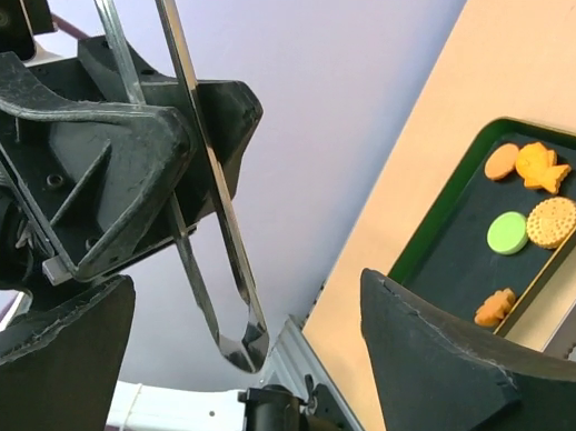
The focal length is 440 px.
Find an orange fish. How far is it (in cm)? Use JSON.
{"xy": [537, 167], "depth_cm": 42.3}
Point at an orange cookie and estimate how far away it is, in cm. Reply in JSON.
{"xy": [499, 164], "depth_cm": 47.7}
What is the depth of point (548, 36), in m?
0.495
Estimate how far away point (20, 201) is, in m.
0.182
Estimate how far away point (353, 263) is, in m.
0.693
